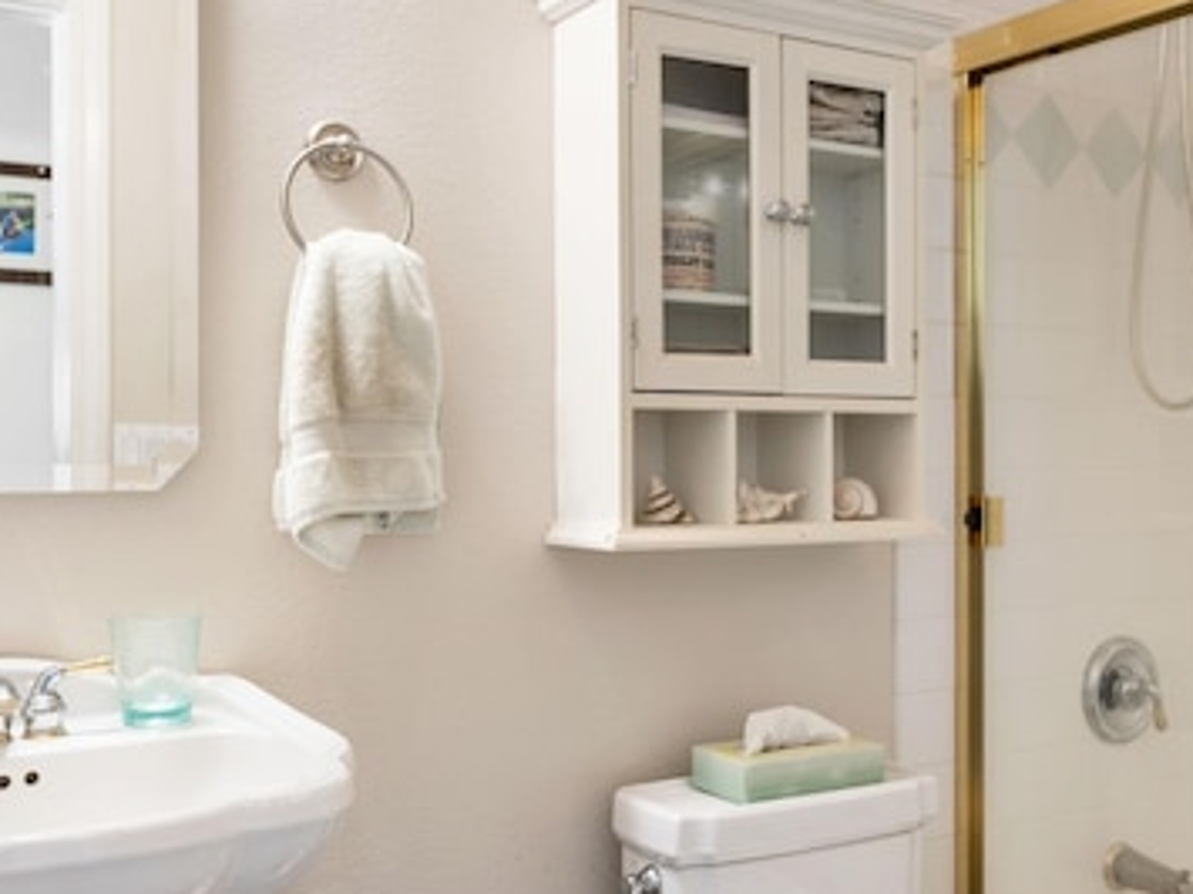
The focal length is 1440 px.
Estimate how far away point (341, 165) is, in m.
1.729
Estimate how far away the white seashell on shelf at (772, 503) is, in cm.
192.5
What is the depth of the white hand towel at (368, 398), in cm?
160.6
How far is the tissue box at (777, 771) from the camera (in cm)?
189.2
